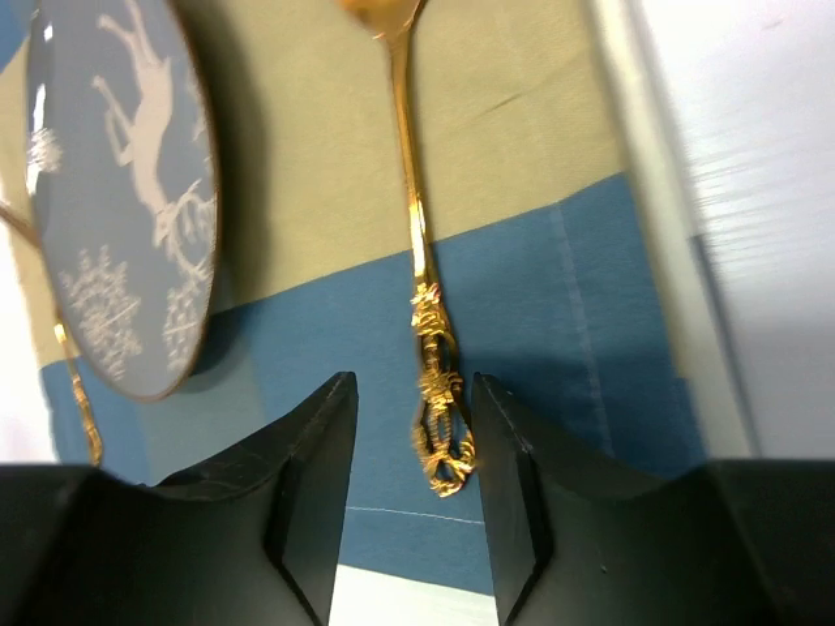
Keeping the plate at (120, 163) where it is, which way must the gold spoon at (448, 459) be moved to reach it, right or left?
(1) right
(2) left
Answer:
2
Would the fingertips end up beyond the plate at (120, 163) if the gripper moved forward exactly 9.9 in?
(1) No
(2) Yes
Answer:
2
Assuming the plate at (120, 163) stays put, should the gold spoon at (448, 459) be carried down or up in the picture to reach it?
(1) down
(2) up
Answer:
2
To reach where the plate at (120, 163) sits, must the gold spoon at (448, 459) move closer to the camera or farther from the camera?
(1) closer
(2) farther
Answer:
2
